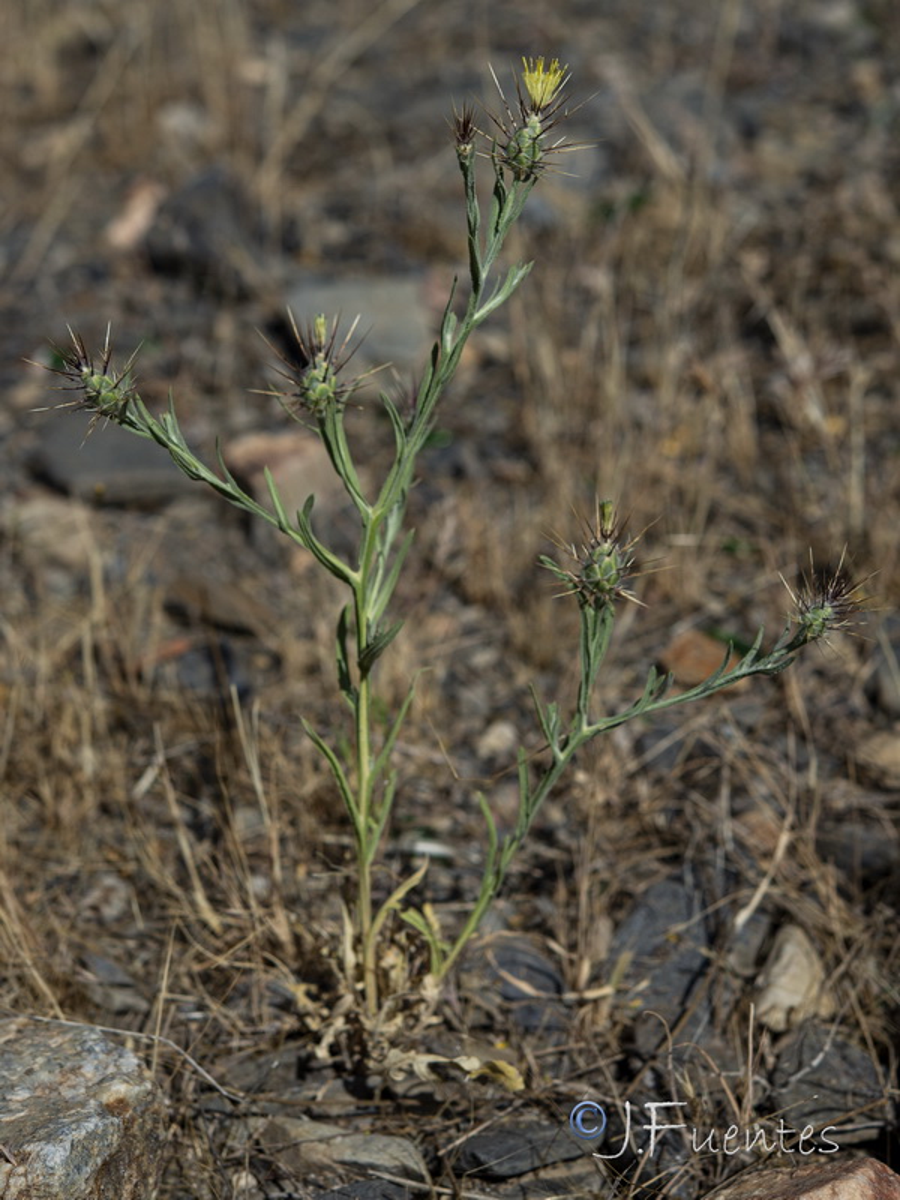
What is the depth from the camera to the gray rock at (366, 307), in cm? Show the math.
Edge pixels: (294, 320), (437, 313)
Real size across the line of sight ≈ 4.9 cm
Size in pixels = √((437 - 294)² + (320 - 313)²) = 143 px
Focal length ≈ 2710 px
Depth = focal length × real size / size in pixels = 2710 × 4.9 / 143 = 92.9 cm
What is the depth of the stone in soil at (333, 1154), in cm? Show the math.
Edge pixels: (260, 1141), (426, 1164)
Real size across the line of sight ≈ 3.2 cm
Size in pixels = √((426 - 260)² + (1164 - 1141)²) = 168 px
Depth = focal length × real size / size in pixels = 2710 × 3.2 / 168 = 51.6 cm
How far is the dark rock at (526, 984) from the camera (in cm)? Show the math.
Edge pixels: (503, 936), (552, 1030)
Real size across the line of sight ≈ 2.2 cm
Size in pixels = √((552 - 503)² + (1030 - 936)²) = 106 px
Depth = focal length × real size / size in pixels = 2710 × 2.2 / 106 = 56.2 cm
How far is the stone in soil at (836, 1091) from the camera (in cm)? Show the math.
Edge pixels: (827, 1024), (827, 1141)
Real size across the line of sight ≈ 2.3 cm
Size in pixels = 1141 - 1024 = 117 px
Depth = focal length × real size / size in pixels = 2710 × 2.3 / 117 = 53.3 cm
